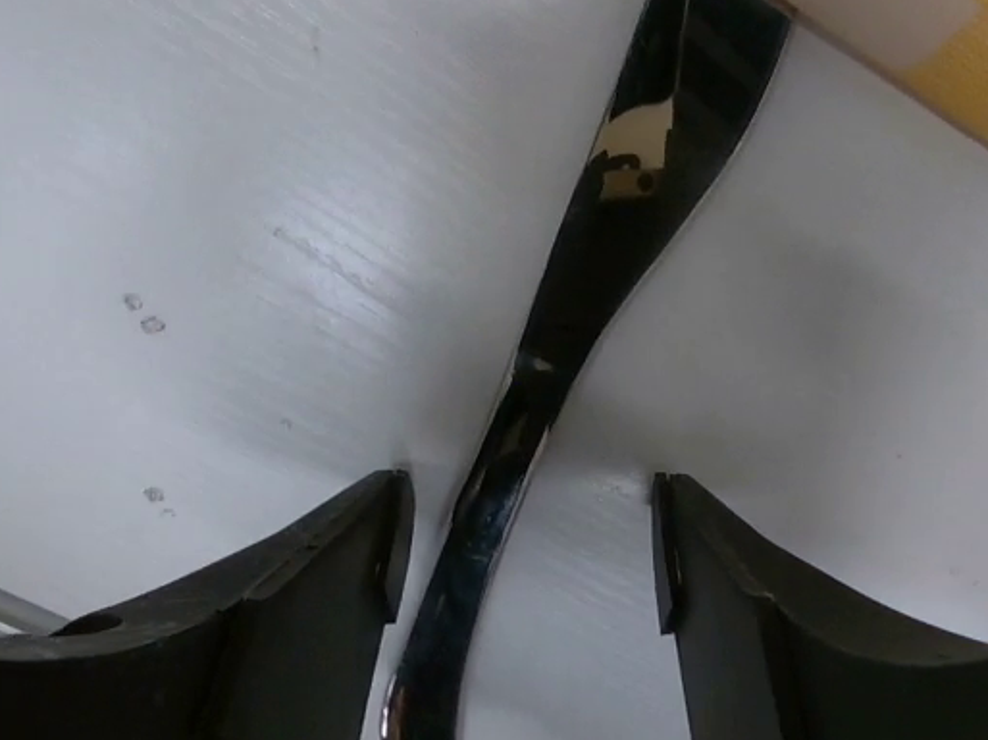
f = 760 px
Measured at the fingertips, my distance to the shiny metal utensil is 9 centimetres.
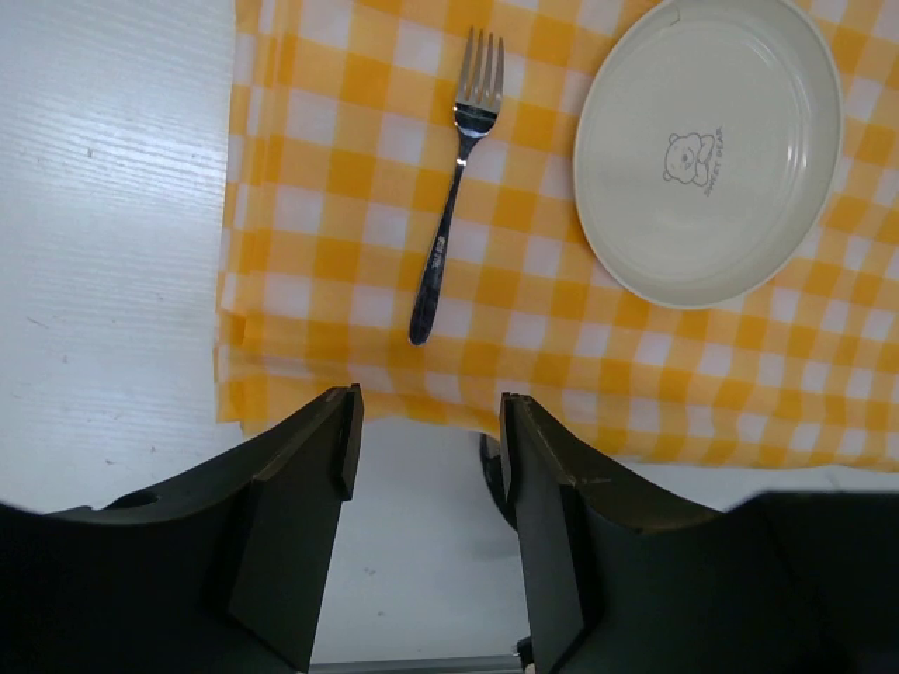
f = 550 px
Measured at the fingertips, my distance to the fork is 23 centimetres.
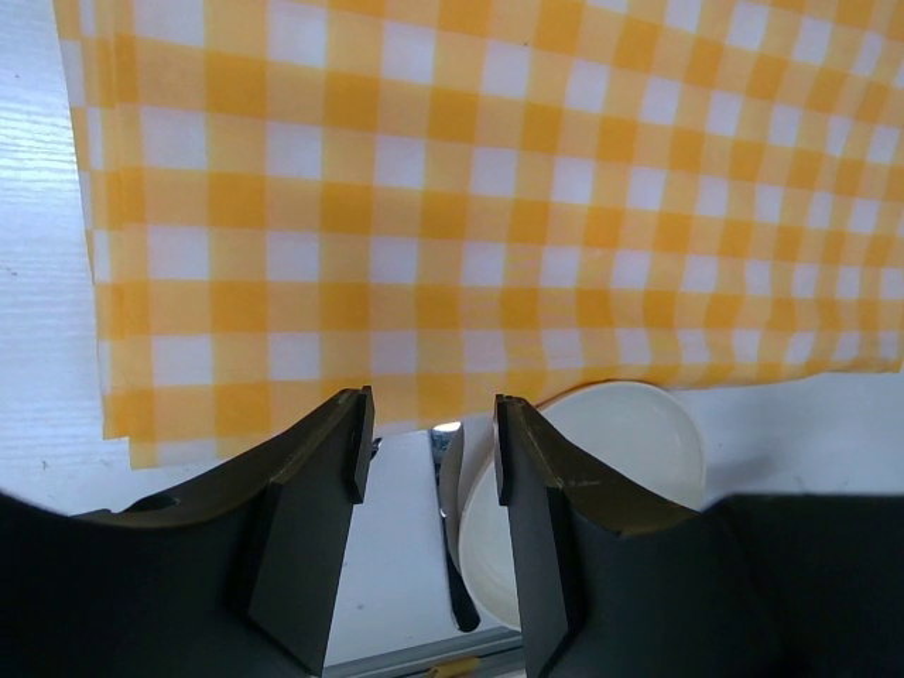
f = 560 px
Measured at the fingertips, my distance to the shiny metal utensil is 21 centimetres.
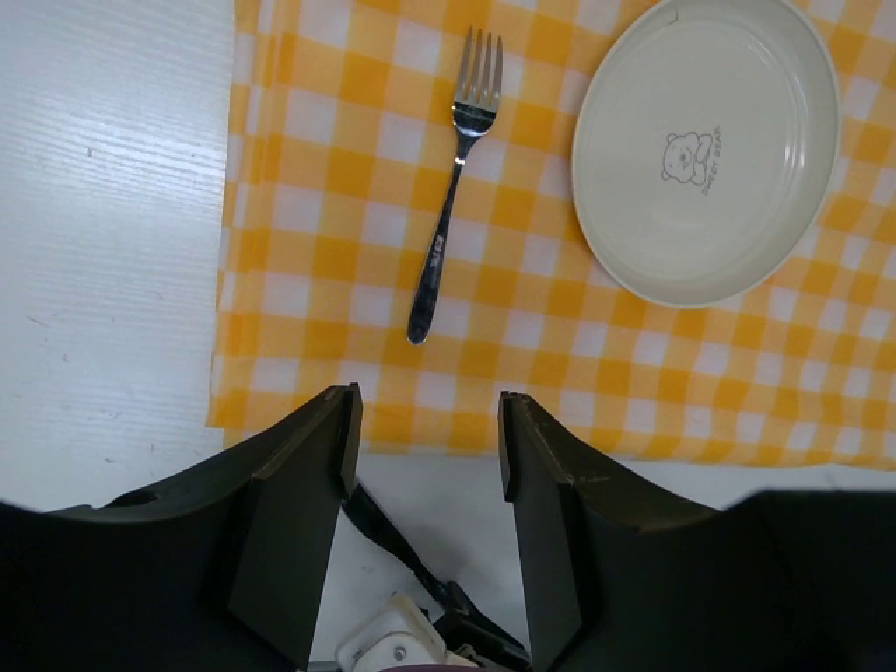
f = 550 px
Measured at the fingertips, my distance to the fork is 23 centimetres.
